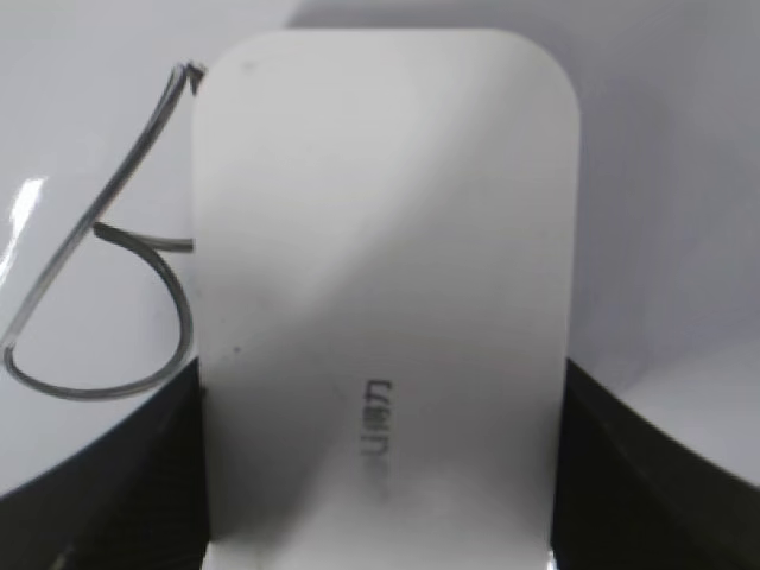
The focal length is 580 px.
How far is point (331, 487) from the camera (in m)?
0.10
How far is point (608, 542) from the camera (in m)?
0.08
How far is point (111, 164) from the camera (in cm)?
16.0
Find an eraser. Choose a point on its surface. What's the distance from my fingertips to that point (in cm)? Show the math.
Where the fingertips would meet: pixel (377, 385), depth ~ 12.1 cm
Eraser: pixel (380, 285), depth ~ 9.3 cm
Forward = object depth - fingertip depth = 9.3 - 12.1 = -2.8 cm
Right of the fingertips ~ 0.1 cm
Down from the fingertips ~ -2.2 cm
Total distance = sqrt(forward**2 + right**2 + down**2) = sqrt((-2.8)**2 + 0.1**2 + (-2.2)**2) = 3.6 cm
